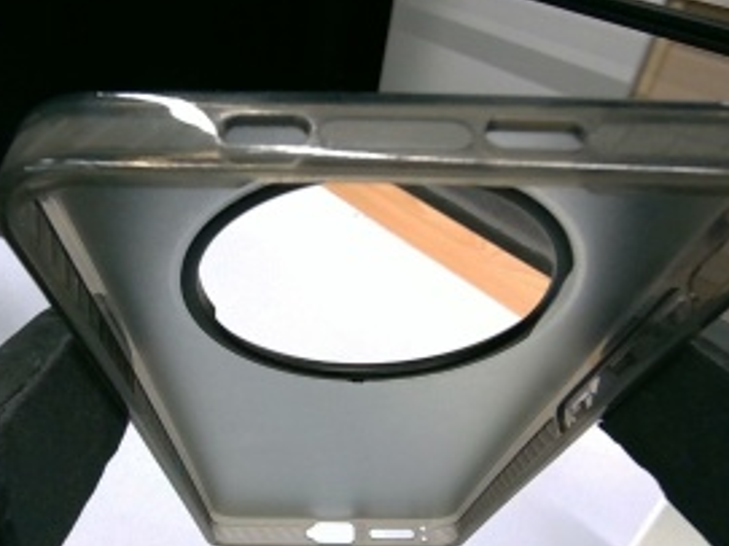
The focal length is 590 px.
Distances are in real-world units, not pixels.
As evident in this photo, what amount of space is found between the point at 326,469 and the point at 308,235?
1.526 ft

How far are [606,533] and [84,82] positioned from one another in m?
1.133

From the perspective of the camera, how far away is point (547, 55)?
1.485m

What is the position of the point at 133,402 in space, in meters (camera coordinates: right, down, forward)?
(-0.036, 0.020, 0.087)

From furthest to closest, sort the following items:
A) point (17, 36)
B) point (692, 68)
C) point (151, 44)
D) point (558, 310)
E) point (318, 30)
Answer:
point (318, 30) → point (692, 68) → point (151, 44) → point (17, 36) → point (558, 310)

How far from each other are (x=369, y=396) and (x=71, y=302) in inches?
1.81

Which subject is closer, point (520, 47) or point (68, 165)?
point (68, 165)

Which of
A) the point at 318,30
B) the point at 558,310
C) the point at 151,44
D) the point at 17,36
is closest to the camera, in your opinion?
the point at 558,310

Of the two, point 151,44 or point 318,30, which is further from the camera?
point 318,30

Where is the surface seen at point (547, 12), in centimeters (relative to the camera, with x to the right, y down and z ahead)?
(43.3, -62.4, 144.4)

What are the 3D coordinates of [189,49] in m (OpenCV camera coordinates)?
(-0.378, -0.482, 1.238)

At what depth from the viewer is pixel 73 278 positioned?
0.062 metres

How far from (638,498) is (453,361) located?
0.372 meters

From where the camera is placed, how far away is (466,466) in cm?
12.3

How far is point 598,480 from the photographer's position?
1.303ft

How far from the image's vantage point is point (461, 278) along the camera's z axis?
0.575 metres

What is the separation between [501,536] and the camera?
0.357 m

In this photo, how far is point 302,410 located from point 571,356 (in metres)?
0.041

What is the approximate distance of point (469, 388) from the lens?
8.9cm

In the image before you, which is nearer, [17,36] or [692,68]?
[17,36]

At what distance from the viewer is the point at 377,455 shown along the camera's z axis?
0.381ft

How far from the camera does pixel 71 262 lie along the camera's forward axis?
0.199ft

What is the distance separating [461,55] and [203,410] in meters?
1.687
